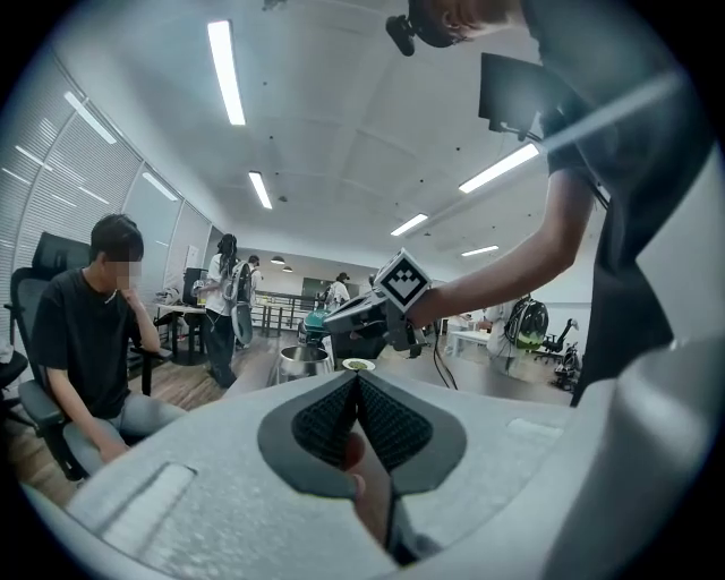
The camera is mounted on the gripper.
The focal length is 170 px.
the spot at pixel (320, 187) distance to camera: 3.884 m.
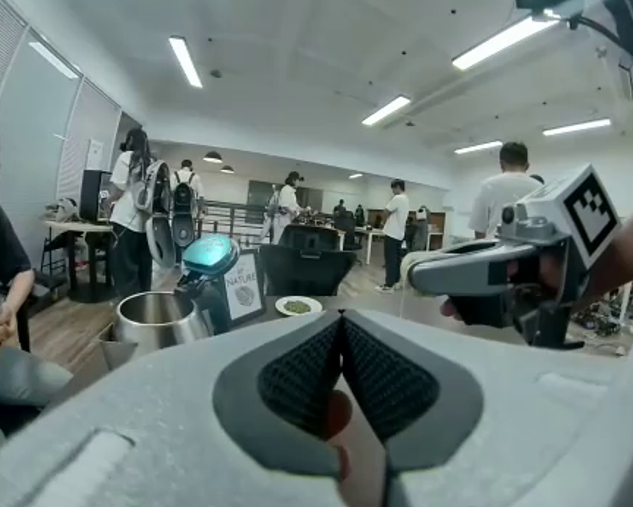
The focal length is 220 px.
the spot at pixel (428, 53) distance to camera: 2.197 m.
